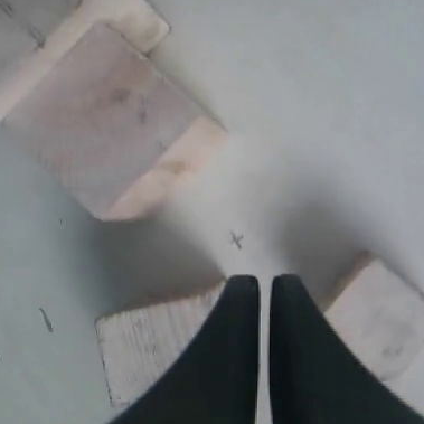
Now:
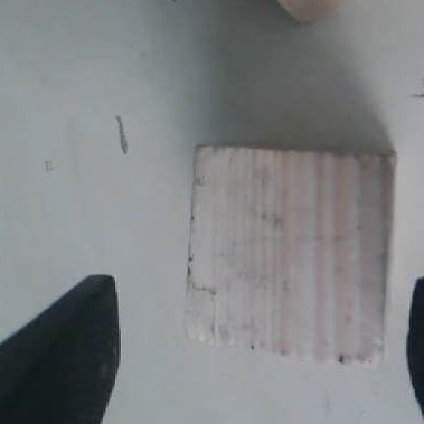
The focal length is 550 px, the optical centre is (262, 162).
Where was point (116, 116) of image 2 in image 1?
[39, 308]
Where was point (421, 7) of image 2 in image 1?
[215, 189]
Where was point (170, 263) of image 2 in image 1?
[101, 400]
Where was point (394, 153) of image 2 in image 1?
[225, 280]
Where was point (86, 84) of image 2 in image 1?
[12, 291]
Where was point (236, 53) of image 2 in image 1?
[111, 243]
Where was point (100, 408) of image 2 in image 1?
on the gripper
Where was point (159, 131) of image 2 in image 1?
[71, 309]
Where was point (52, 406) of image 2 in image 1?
on the gripper
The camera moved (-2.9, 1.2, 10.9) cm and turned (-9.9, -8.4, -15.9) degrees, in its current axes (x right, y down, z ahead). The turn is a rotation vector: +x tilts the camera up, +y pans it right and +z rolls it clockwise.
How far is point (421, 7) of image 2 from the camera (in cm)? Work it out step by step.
In image 1: (215, 189)
Lens distortion: small
Corrected for the turn = (215, 189) rotated by (9.9, 8.4, 15.9) degrees = (302, 92)
Disparity in x = 302 − 421 = -119 px
Pixels from centre = 302 − 262 = 40 px
Depth = (focal length × move right − pixels from centre × move ahead) ÷ disparity = (550 × (-2.9) − 40 × 10.9) ÷ (-119) = (-1595 − 436) ÷ (-119) = -2031 ÷ (-119) = 17.1 cm
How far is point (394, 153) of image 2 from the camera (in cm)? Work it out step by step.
In image 1: (225, 280)
Lens distortion: small
Corrected for the turn = (225, 280) rotated by (9.9, 8.4, 15.9) degrees = (288, 181)
Disparity in x = 288 − 394 = -106 px
Pixels from centre = 288 − 262 = 26 px
Depth = (focal length × move right − pixels from centre × move ahead) ÷ disparity = (550 × (-2.9) − 26 × 10.9) ÷ (-106) = (-1595 − 283.4) ÷ (-106) = -1878.4 ÷ (-106) = 17.7 cm
